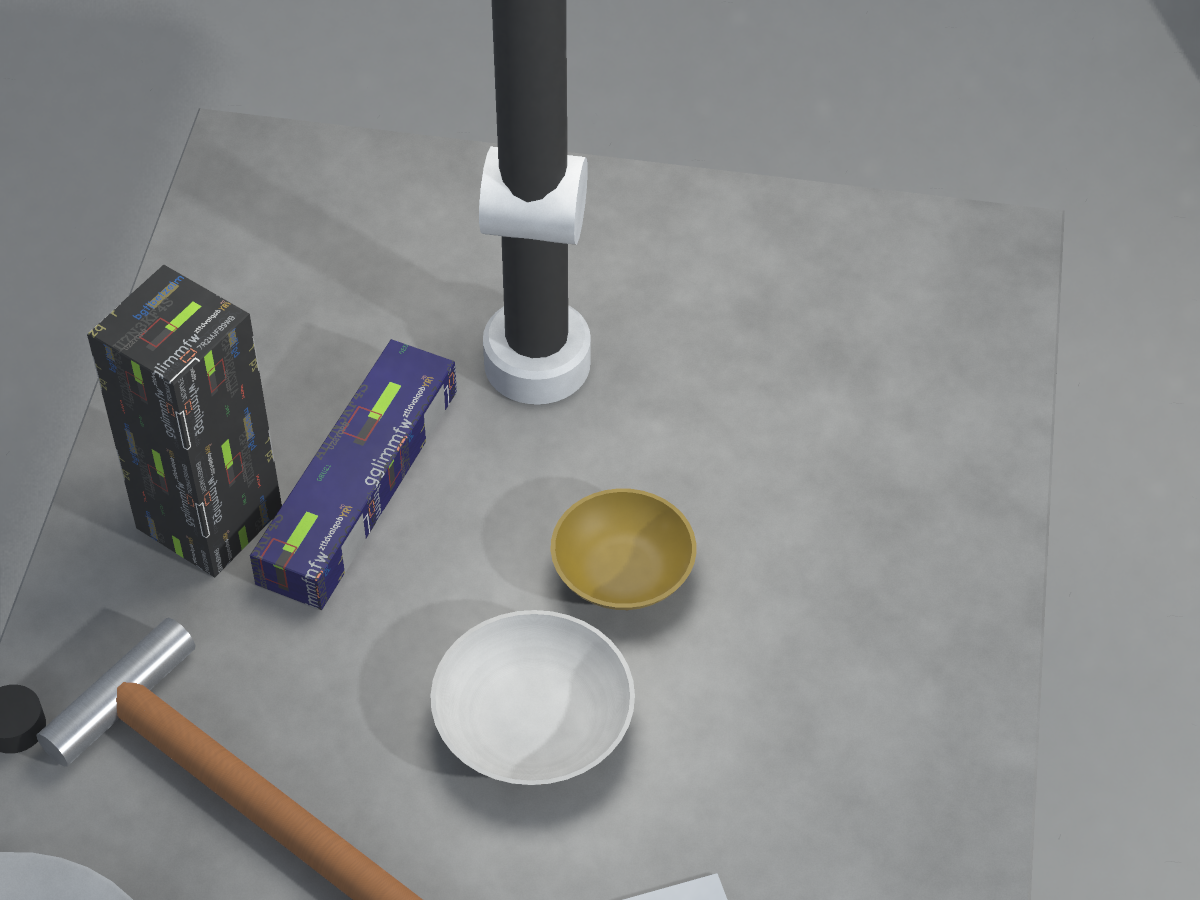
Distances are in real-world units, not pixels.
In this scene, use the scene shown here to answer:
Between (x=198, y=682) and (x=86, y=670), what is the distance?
7.2 cm

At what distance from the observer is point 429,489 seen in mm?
1573

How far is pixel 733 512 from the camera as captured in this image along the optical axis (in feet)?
5.129

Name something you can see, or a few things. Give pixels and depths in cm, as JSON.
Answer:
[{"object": "bowl", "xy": [623, 548], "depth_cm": 154.0}, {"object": "hammer", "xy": [208, 761], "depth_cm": 141.5}]

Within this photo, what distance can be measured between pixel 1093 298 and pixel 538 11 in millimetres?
1453

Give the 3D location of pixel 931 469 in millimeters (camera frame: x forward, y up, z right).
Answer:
(1587, -13, 225)

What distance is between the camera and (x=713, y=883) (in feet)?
4.566

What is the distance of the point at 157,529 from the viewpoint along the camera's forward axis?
1.530 metres

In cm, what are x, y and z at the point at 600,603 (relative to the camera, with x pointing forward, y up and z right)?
(148.5, -9.7, 0.0)

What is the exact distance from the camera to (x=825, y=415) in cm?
161.5

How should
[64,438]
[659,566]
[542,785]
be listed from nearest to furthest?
[542,785]
[659,566]
[64,438]

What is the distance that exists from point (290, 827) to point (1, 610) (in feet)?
3.600

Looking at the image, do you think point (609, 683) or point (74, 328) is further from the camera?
point (74, 328)

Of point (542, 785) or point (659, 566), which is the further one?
point (659, 566)

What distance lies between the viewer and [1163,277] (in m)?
2.690

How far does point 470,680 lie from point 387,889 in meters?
0.160

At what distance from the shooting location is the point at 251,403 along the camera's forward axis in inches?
57.40

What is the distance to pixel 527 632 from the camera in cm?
148.4
